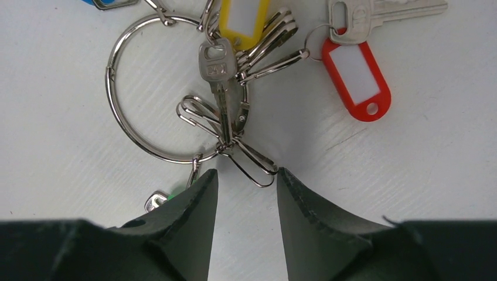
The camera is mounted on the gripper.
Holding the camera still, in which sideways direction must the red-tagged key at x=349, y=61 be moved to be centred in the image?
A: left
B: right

A

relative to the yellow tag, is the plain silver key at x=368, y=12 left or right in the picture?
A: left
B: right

B

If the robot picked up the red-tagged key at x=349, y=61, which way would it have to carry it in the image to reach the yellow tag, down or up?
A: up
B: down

A

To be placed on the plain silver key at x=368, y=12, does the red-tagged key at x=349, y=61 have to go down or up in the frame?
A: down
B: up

B

